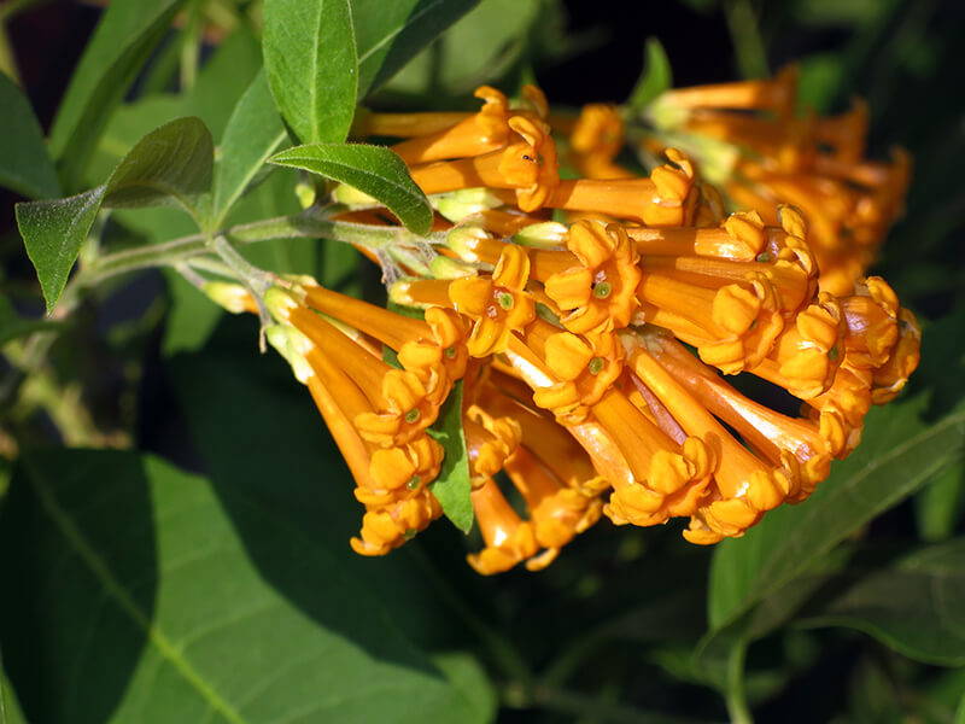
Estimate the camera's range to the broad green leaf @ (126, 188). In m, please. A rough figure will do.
0.21 m
